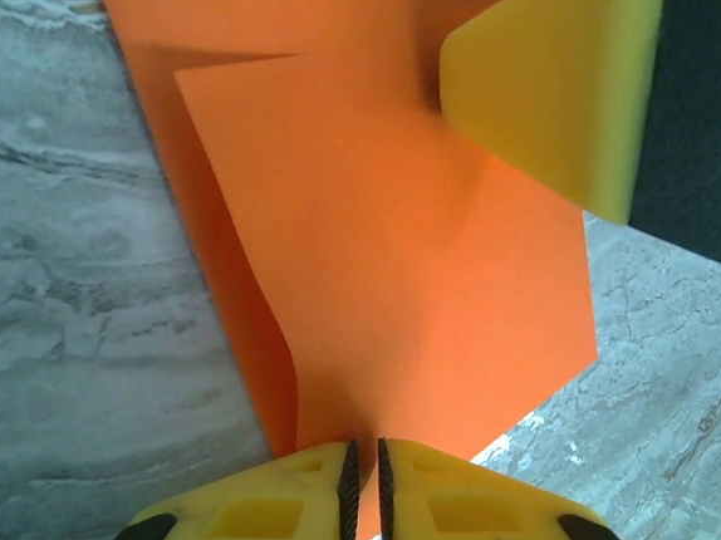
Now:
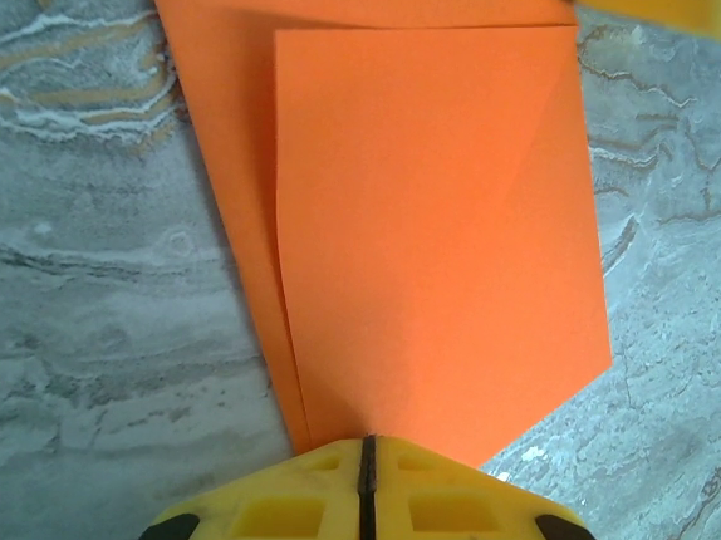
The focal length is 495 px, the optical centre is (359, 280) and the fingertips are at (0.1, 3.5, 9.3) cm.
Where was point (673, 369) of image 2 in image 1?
[672, 305]
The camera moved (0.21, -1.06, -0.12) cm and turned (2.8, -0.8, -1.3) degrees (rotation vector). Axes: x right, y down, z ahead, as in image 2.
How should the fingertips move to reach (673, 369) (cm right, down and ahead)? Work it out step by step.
Same point in image 1: (672, 305)
Lens distortion: small
Corrected for the turn = (672, 305) rotated by (-2.8, 0.8, 1.3) degrees = (682, 337)
Parallax in y = 337 - 369 = -32 px
Pixels from centre = 337 - 280 = 57 px
Depth = (focal length * move down - pixels from centre * move ahead) / parallax = (495 * (-1.06) - 57 * (-0.12)) / (-32) = (-524.7 - (-6.84)) / (-32) = -517.86 / (-32) = 16.2 cm
Right of the camera ≈ 10.4 cm
Down from the camera ≈ 3.0 cm
From the fingertips = (right, down, depth) - fingertips = (10.4, 3.0, 16.2) - (0.1, 3.5, 9.3) = (10.3, -0.5, 6.9) cm
Would closing now pinch that exact spot? no
